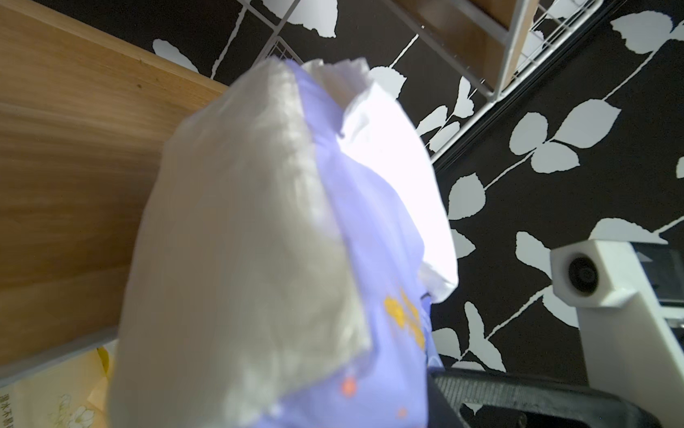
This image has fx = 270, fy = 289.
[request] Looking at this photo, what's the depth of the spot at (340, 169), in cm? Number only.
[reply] 6.0
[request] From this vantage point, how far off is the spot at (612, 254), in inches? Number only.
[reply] 5.4
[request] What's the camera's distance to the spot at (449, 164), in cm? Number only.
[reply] 63.6
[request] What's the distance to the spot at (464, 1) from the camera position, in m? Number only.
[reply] 0.132
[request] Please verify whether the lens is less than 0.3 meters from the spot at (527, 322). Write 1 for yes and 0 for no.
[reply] 0
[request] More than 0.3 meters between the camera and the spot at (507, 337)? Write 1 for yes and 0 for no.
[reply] 1
